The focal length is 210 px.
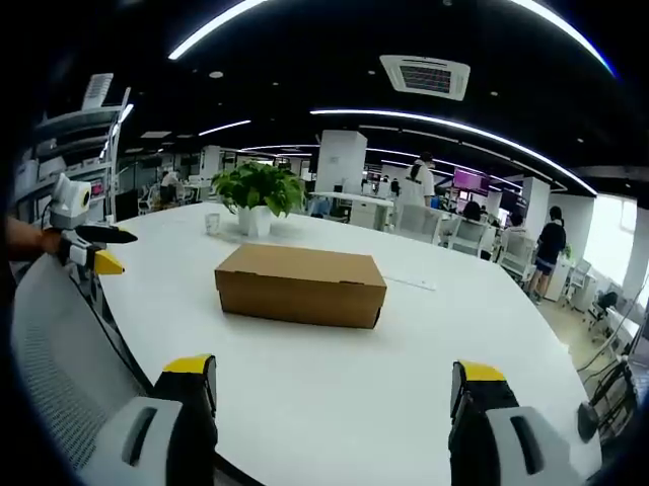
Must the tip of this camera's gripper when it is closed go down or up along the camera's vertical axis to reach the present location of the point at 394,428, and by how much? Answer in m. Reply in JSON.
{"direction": "down", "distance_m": 0.146}

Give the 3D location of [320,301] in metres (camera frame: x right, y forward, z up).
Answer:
(-0.021, 0.353, -0.067)

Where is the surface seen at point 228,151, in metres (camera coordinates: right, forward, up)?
(-3.312, 5.541, 3.488)

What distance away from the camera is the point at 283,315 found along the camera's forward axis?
1.195ft

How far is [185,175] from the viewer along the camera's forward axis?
16.737 ft

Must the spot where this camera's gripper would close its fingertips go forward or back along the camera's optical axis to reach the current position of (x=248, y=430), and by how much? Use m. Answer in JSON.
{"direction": "forward", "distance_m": 0.040}

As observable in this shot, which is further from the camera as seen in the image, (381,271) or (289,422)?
(381,271)

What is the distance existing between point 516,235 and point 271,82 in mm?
4396

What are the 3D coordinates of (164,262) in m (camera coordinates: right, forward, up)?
(-0.512, 0.503, -0.004)

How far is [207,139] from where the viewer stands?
5107 mm

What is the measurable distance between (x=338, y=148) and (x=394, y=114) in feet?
7.009

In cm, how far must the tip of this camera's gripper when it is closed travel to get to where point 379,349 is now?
23.0

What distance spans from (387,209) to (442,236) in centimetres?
152.9

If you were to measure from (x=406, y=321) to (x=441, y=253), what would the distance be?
0.668 meters

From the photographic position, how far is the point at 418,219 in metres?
2.094

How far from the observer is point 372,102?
10.743 ft

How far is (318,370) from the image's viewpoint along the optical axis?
277 millimetres

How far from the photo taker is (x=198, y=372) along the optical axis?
7.5cm

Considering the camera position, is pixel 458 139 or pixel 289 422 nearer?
pixel 289 422

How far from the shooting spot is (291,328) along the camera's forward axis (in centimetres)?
35.6

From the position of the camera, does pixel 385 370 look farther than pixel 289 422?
Yes

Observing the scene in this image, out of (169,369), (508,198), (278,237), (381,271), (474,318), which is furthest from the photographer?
(508,198)

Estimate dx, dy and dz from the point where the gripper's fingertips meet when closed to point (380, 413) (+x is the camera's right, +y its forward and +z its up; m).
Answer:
(0.048, 0.086, -0.135)

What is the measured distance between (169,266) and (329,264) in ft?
1.539

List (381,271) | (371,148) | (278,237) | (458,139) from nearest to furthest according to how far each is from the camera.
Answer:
(381,271) → (278,237) → (458,139) → (371,148)

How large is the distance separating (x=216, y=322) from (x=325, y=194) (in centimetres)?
370.2

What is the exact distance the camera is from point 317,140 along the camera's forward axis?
5593 millimetres
